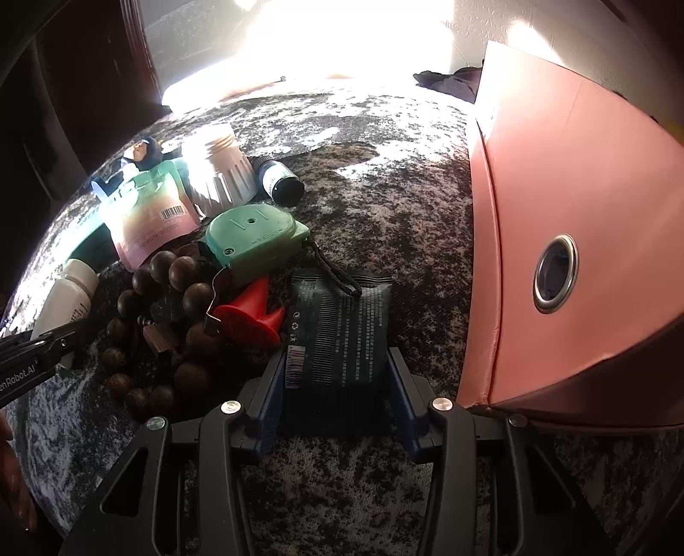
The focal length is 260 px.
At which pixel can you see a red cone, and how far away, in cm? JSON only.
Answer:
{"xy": [252, 312], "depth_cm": 11.8}

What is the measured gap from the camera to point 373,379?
107 millimetres

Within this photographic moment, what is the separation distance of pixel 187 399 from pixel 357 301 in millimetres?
98

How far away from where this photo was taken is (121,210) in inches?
5.63

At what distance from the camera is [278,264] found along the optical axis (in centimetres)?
14.3

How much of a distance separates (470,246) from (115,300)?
257mm

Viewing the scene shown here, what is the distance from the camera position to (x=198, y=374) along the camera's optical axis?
0.10 meters

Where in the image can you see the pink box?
(577, 205)

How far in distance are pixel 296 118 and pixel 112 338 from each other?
29.6 cm

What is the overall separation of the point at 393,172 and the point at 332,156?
0.189 ft

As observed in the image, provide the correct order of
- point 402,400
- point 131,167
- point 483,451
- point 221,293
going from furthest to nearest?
point 131,167 > point 221,293 > point 402,400 > point 483,451

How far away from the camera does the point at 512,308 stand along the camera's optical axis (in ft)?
0.29

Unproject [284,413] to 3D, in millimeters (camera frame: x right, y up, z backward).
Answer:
(-23, -55, -107)

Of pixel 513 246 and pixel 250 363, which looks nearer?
pixel 513 246

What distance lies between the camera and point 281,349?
0.12 m

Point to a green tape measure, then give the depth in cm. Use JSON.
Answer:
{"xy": [252, 240], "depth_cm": 13.3}

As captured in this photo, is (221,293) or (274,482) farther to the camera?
(221,293)

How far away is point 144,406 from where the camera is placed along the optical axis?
3.83 inches

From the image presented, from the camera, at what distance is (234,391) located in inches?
4.49

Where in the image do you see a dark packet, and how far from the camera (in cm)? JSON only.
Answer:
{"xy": [342, 334], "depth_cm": 12.2}

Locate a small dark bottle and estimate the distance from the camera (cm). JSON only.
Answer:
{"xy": [282, 180], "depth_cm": 16.8}

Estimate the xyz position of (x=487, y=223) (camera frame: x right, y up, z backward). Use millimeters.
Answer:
(92, 40, -136)
